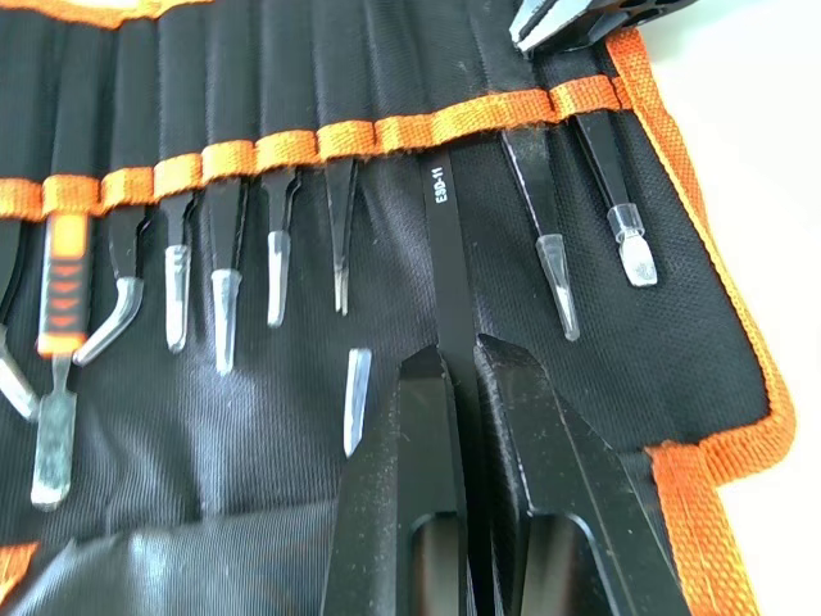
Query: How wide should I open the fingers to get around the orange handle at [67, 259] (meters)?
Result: I'd put it at 0.011 m.
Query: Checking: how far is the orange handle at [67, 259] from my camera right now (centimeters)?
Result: It's roughly 12.5 cm from the lens.
